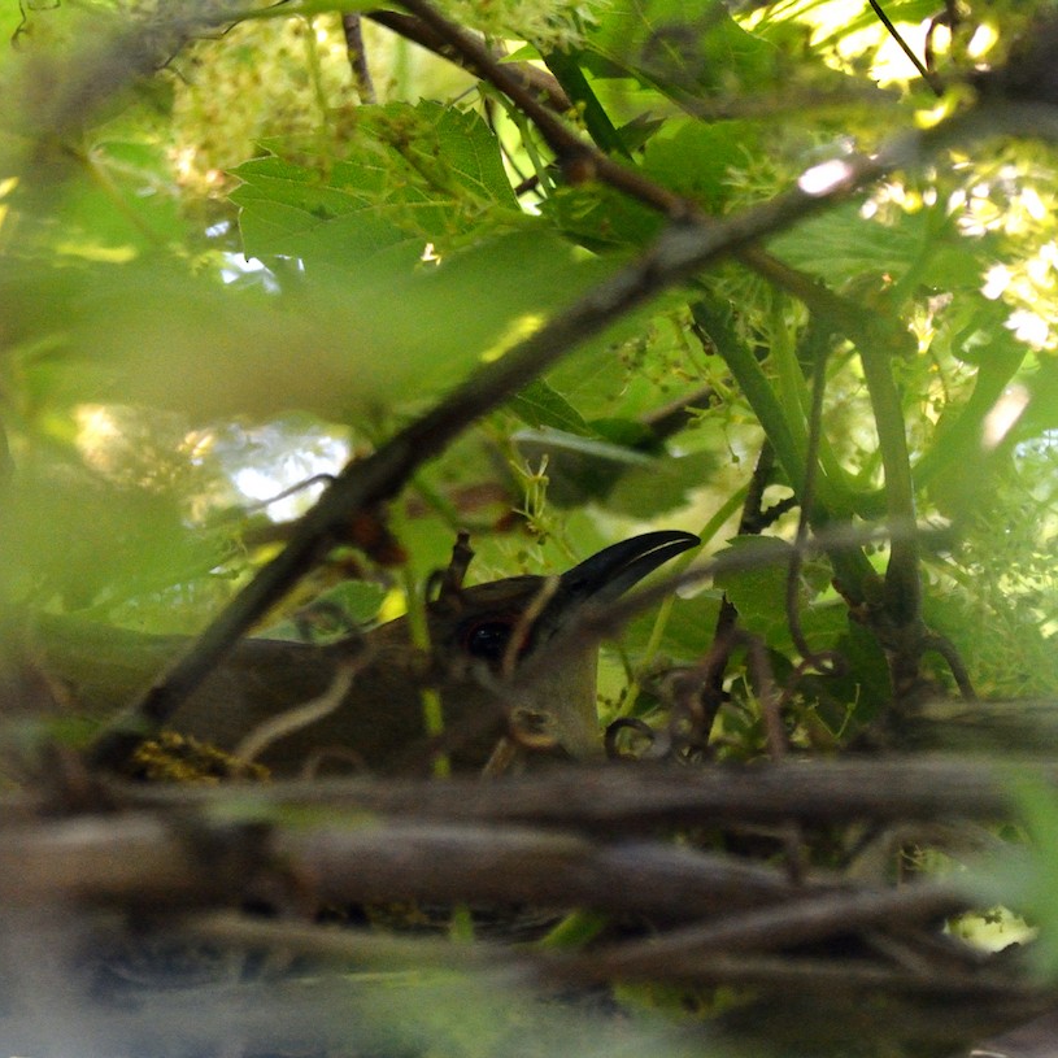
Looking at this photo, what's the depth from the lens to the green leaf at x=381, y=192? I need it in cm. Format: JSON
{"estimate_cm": 41.7}

